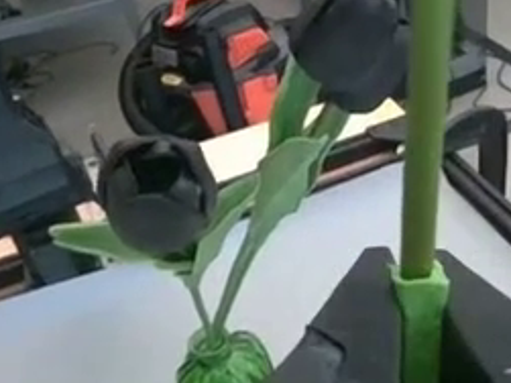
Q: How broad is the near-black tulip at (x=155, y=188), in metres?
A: I'd say 0.033 metres.
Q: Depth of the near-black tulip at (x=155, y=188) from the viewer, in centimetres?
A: It's 18.0 centimetres away.
